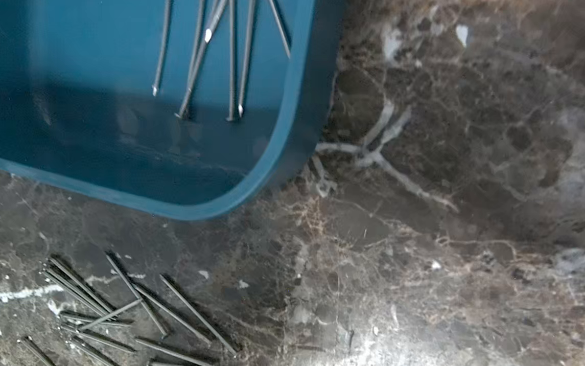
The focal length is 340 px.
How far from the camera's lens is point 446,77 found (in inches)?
6.28

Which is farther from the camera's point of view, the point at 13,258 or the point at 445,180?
the point at 13,258

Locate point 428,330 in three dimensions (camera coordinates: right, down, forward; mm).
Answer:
(68, 69, 160)

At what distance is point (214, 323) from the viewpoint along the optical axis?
0.21 m

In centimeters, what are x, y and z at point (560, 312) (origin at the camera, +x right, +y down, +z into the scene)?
(11.7, 5.2, 13.9)

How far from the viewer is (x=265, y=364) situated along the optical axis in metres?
0.20

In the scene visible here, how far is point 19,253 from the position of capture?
0.29 m

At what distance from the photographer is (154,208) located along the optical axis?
0.462 ft

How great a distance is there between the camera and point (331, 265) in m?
0.18

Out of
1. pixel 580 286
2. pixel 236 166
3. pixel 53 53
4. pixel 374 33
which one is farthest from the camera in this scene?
pixel 53 53

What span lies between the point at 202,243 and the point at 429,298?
136mm

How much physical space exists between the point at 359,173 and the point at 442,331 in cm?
8.4

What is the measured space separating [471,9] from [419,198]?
77mm

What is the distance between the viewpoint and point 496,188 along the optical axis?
0.493ft

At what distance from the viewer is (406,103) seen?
167 millimetres

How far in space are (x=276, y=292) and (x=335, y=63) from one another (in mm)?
117

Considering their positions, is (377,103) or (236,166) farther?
(236,166)

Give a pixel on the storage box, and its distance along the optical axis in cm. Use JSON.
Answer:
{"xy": [32, 56], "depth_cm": 26.2}
